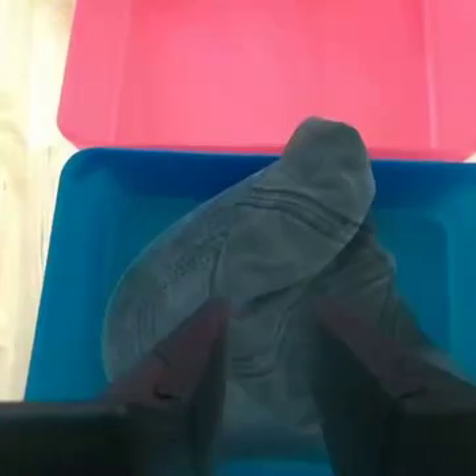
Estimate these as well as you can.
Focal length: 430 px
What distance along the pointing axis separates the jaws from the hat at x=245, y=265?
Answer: ~2.6 cm.
